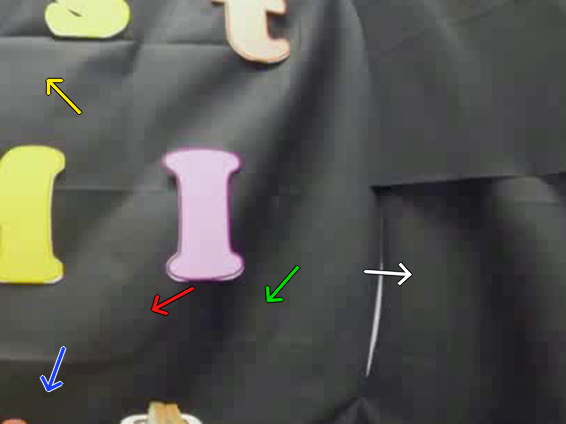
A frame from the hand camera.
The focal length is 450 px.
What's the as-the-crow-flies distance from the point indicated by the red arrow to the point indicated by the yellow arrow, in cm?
~58.0cm
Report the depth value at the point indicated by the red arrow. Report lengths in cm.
~81.7cm
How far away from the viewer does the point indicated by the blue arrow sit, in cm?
~70.5cm
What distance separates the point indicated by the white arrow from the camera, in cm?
~93.4cm
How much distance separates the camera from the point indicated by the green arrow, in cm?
~92.0cm
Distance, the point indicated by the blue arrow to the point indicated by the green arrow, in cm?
~48.9cm
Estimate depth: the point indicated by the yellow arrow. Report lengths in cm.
~79.9cm
